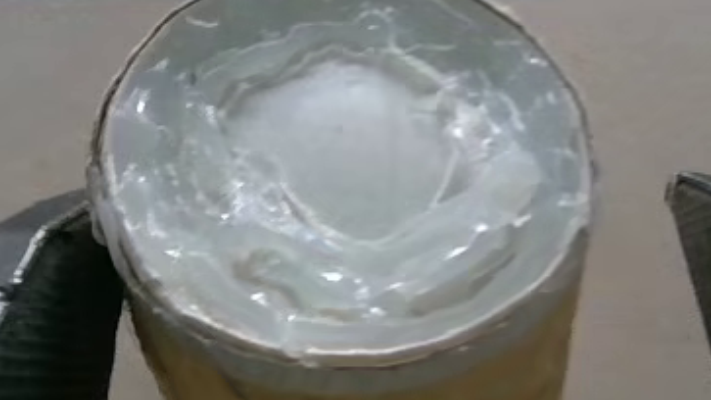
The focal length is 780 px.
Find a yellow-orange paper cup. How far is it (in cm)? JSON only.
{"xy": [339, 153], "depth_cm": 8.0}
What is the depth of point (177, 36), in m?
0.086
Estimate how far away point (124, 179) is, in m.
0.079
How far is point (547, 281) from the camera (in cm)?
7.2
